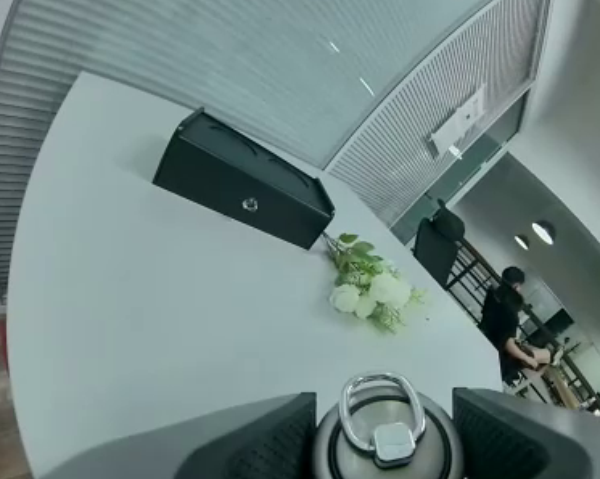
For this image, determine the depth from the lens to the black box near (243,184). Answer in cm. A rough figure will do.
33
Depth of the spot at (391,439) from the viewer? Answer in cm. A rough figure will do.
5
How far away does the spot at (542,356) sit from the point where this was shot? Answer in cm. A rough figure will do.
126
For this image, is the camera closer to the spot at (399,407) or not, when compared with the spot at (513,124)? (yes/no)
yes
